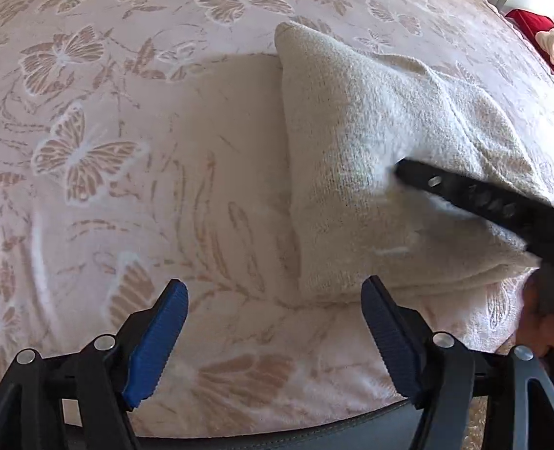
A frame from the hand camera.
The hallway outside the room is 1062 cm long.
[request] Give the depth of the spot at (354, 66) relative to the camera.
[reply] 227 millimeters.
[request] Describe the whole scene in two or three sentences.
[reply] A pale pink cover decorated with butterflies and leafy stems fills most of the view, and a cream-coloured cloth item lies bundled on its right side. Black gripper parts with bolts reach in from the bottom, and a blurry dark object and part of a hand show at the right. A bit of red is visible in the top right corner.
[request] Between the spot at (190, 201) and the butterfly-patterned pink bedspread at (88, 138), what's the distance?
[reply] 117 millimeters.
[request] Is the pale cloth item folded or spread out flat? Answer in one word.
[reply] Folded
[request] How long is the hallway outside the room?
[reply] The hallway is 1062 cm long.
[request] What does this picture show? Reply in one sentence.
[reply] A folded piece of cream-coloured cloth lies on a pale pink cover with a butterfly pattern, with black gripper parts in the foreground.
